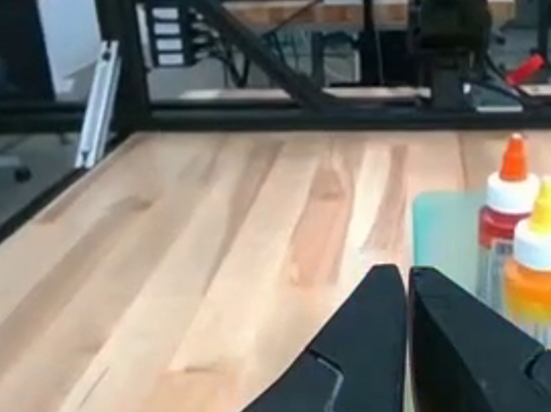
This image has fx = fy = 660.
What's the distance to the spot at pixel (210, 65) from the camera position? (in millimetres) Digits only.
2027
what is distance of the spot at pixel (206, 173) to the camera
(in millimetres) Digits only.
661
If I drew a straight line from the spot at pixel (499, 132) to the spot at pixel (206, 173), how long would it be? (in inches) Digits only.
12.5
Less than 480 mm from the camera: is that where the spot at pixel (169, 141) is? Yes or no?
no
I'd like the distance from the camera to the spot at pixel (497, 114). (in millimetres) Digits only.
710
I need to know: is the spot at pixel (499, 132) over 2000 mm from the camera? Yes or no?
no
